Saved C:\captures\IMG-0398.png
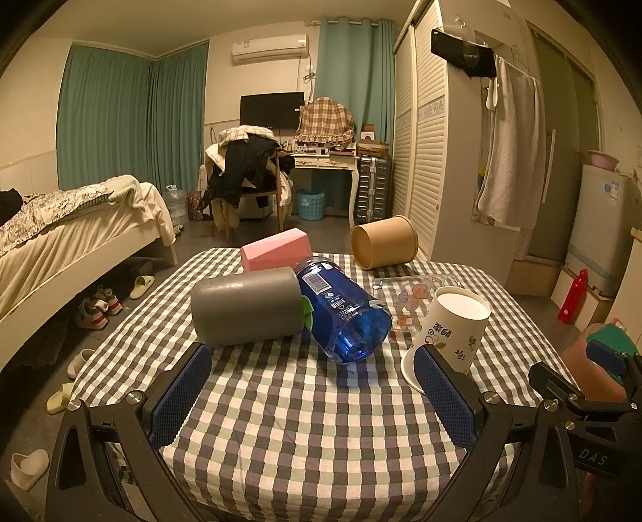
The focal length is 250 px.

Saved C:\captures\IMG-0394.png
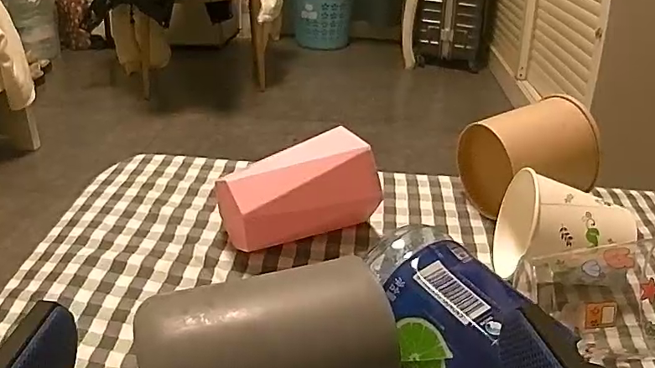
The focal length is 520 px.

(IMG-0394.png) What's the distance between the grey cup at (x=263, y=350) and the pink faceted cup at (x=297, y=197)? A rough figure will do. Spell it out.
One hundred forty millimetres.
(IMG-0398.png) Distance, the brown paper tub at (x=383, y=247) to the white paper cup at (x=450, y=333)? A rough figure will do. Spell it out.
Two hundred twenty-five millimetres.
